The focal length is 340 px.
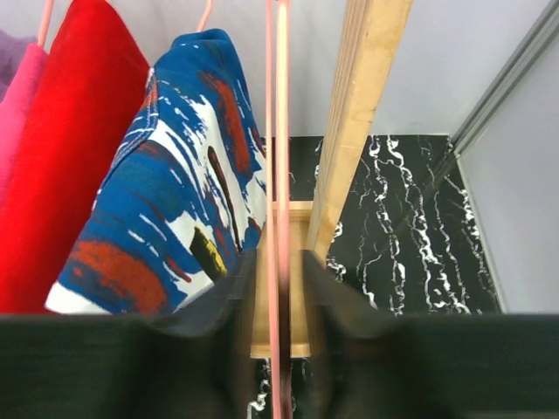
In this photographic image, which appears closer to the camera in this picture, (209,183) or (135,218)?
(135,218)

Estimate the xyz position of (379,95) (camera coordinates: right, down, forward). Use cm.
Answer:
(4.8, -5.8, 16.9)

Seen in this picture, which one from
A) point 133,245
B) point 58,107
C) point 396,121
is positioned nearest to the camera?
point 133,245

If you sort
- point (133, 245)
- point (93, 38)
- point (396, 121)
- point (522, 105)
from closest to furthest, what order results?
point (133, 245)
point (93, 38)
point (522, 105)
point (396, 121)

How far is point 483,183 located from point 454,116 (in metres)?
0.14

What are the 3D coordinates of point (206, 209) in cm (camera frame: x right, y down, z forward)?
(-6.4, -0.3, 28.8)

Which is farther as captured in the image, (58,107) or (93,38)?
(93,38)

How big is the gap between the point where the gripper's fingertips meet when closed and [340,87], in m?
0.11

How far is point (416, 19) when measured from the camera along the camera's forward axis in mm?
473

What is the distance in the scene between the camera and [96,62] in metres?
0.26

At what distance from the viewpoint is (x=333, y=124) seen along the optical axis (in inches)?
8.70

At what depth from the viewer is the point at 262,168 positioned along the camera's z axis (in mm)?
396

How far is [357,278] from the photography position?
0.56 m

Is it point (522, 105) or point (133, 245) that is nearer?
point (133, 245)

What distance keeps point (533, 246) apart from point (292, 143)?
444 mm

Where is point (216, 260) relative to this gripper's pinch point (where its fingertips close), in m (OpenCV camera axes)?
(-0.061, 0.025, 0.170)

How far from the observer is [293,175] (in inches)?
25.74

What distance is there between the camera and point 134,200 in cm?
22.3

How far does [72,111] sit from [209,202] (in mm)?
119

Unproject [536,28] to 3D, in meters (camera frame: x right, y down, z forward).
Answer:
(0.355, -0.259, 0.474)

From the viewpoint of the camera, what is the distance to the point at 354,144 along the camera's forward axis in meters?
0.20

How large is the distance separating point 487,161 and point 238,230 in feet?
1.62

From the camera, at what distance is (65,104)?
24.1 cm

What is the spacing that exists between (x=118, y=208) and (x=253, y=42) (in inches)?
15.02

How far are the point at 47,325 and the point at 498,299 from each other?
2.131ft

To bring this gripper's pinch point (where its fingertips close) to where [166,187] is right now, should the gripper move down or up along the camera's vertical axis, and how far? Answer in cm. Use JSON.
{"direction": "up", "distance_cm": 3.7}

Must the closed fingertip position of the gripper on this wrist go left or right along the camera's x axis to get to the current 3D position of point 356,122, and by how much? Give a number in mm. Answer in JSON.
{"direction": "right", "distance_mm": 42}
